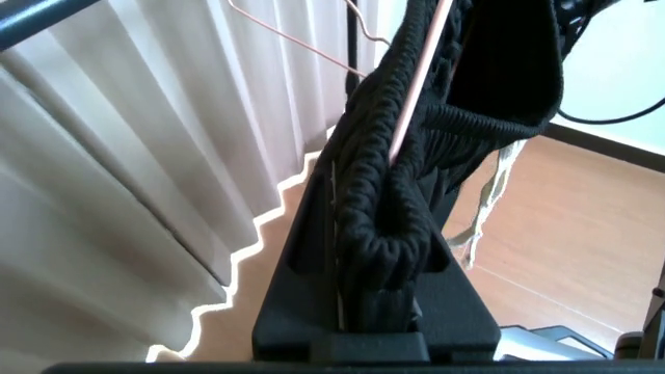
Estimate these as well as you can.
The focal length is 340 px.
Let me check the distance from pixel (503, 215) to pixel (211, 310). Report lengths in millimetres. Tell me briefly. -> As the crow flies, pixel (503, 215) to pixel (211, 310) is 1306 millimetres.
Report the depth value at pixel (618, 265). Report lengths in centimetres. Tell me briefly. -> In this image, the depth of pixel (618, 265) is roughly 131.5 centimetres.
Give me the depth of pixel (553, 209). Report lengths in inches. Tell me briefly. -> Pixel (553, 209) appears at a camera distance of 59.4 inches.
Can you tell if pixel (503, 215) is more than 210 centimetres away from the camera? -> No
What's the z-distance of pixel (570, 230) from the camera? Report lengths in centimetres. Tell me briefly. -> Seen from the camera, pixel (570, 230) lies at a depth of 143.7 centimetres.
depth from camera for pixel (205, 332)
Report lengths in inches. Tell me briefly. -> The range from the camera to pixel (205, 332) is 48.6 inches.
